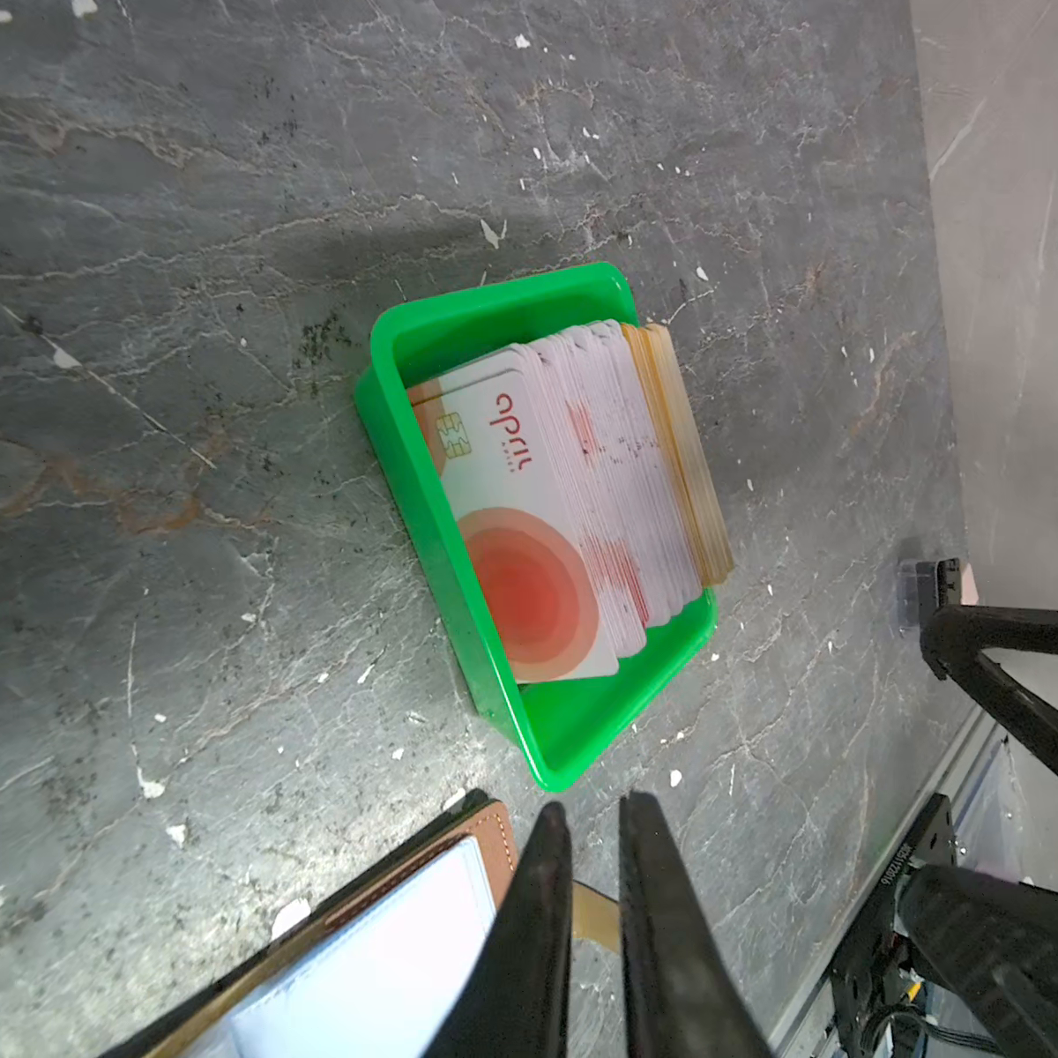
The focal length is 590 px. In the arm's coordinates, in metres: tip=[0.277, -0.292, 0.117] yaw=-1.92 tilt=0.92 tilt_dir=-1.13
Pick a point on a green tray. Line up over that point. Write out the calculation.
Green tray: at (569, 718)
Spot straight below the gripper: (346, 730)
Offset right in the picture: about 0.060 m
Offset up in the picture: about -0.001 m
Picture right, in the arm's axes = (cos(yaw), sin(yaw)) = (cos(-1.92), sin(-1.92)) = (-0.342, -0.940)
Picture up, in the arm's axes = (-sin(yaw), cos(yaw)) = (0.940, -0.342)
Move = offset right * picture right + offset up * picture up = 0.060 * (-0.342, -0.940) + (-0.001) * (0.940, -0.342) = (-0.021, -0.056) m
Goal = tip + move = (0.277, -0.292) + (-0.021, -0.056) = (0.256, -0.348) m
Distance to move = sqrt((-0.021)^2 + (-0.056)^2) = 0.060 m
Lined up already (within 0.02 m)? 0.060 >= 0.02, so no
